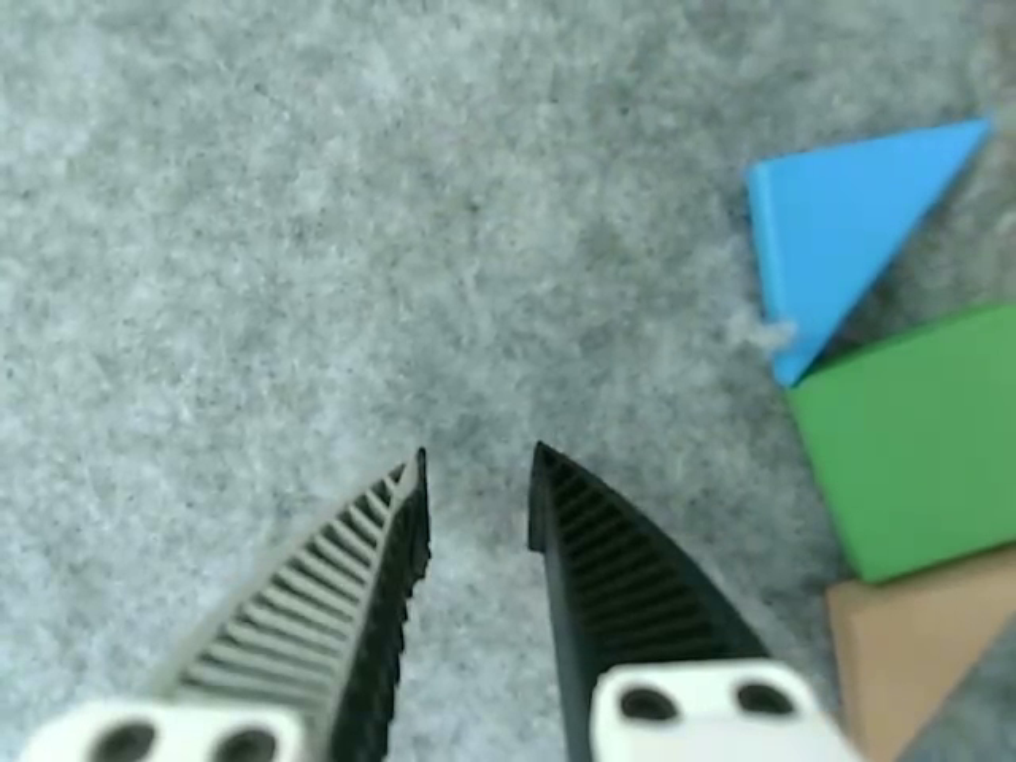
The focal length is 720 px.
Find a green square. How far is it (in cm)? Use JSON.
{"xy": [921, 437], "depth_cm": 11.1}
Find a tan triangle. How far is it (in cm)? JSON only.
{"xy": [913, 651], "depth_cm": 11.6}
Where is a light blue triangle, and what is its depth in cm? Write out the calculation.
Pixel: (842, 230)
Edges: (765, 160), (892, 258)
Span in the image = √((892 − 765)² + (258 − 160)²) = 160 px
Physical span ≈ 2.3 cm
Depth = focal length × physical span / span in the image = 720 × 2.3 / 160 = 10.3 cm
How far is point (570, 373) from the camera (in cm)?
12.3
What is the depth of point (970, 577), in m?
0.113
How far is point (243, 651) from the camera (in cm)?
8.0
